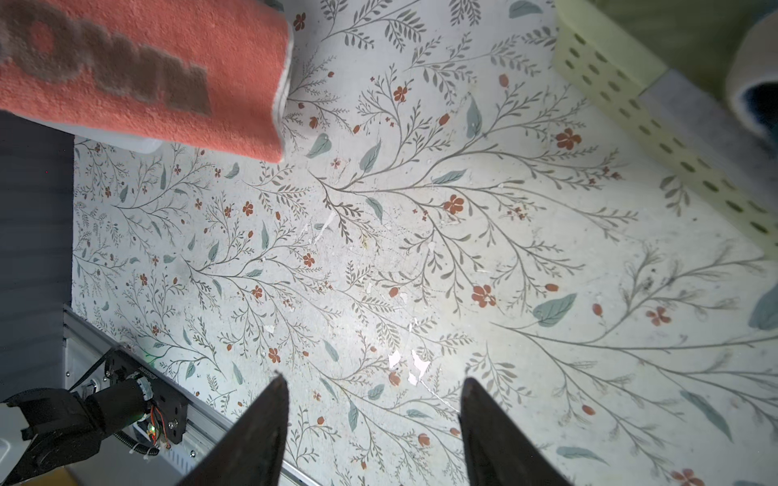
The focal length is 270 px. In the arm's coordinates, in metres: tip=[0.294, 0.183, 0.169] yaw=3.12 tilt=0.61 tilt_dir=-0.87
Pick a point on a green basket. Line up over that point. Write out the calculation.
Green basket: pixel (590, 37)
Where the gripper would land: (448, 294)
Error right in the image ≈ 0.077 m
Error up in the image ≈ 0.136 m
Image right, in the arm's axes = (cos(yaw), sin(yaw)) = (cos(3.12), sin(3.12)) = (-1.000, 0.022)
Image up, in the arm's axes = (-sin(yaw), cos(yaw)) = (-0.022, -1.000)
Move = error right × image right + error up × image up = 0.077 × (-1.000, 0.022) + 0.136 × (-0.022, -1.000) = (-0.080, -0.134) m
Target = tip + move = (0.294, 0.183) + (-0.080, -0.134) = (0.214, 0.049) m
Length of the move = √((-0.080)² + (-0.134)²) = 0.156 m
Lined up before the move (within 0.02 m)? 0.156 ≥ 0.02, so no
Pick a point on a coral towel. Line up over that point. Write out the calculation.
Coral towel: pixel (168, 69)
Where the gripper would land: (448, 294)
Error right in the image ≈ -0.183 m
Error up in the image ≈ 0.163 m
Image right, in the arm's axes = (cos(yaw), sin(yaw)) = (cos(3.12), sin(3.12)) = (-1.000, 0.022)
Image up, in the arm's axes = (-sin(yaw), cos(yaw)) = (-0.022, -1.000)
Move = error right × image right + error up × image up = -0.183 × (-1.000, 0.022) + 0.163 × (-0.022, -1.000) = (0.179, -0.167) m
Target = tip + move = (0.294, 0.183) + (0.179, -0.167) = (0.473, 0.016) m
Length of the move = √(0.179² + (-0.167)²) = 0.245 m
Lined up before the move (within 0.02 m)? 0.245 ≥ 0.02, so no
